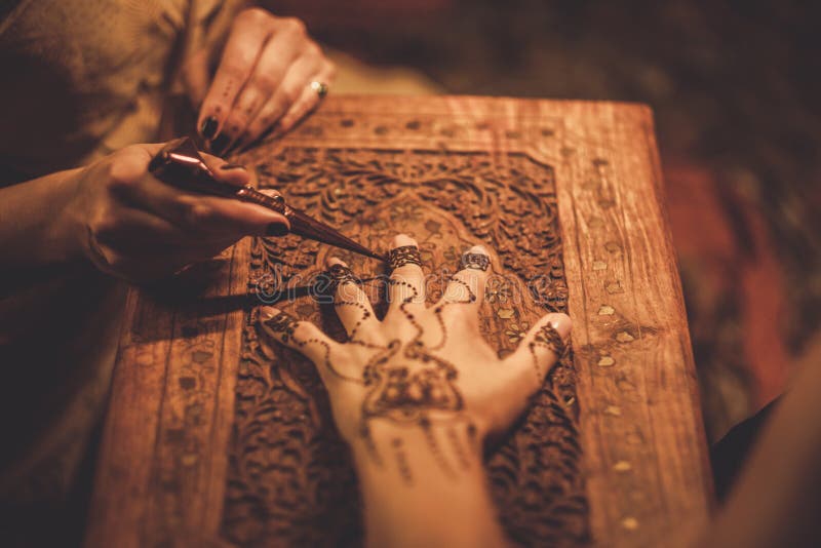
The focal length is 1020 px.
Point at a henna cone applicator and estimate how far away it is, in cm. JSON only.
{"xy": [202, 181], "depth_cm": 55.0}
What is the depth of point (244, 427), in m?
0.566
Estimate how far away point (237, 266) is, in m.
0.628
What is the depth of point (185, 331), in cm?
60.2
